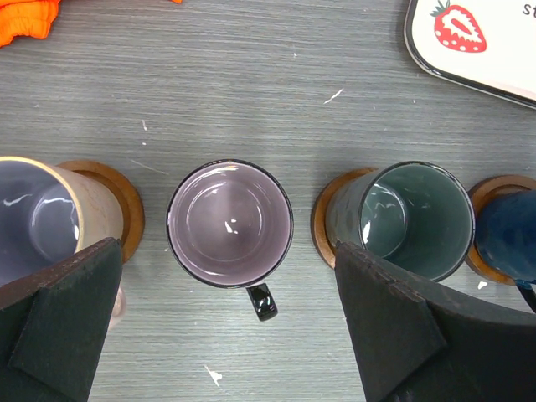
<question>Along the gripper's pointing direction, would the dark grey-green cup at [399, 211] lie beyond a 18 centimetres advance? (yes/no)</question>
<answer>no</answer>
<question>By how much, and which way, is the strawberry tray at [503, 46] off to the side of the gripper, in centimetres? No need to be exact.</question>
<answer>28 centimetres right, more or less.</answer>
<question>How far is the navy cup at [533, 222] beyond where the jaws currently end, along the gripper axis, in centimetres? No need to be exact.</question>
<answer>Roughly 9 centimetres.</answer>
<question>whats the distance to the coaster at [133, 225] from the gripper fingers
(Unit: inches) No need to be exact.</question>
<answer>Around 8 inches, I'd say.</answer>
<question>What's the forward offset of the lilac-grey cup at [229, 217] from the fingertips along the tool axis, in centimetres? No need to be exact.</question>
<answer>Around 13 centimetres forward.</answer>
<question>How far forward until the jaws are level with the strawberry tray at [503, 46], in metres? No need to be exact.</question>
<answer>The strawberry tray at [503, 46] is 0.28 metres ahead.</answer>
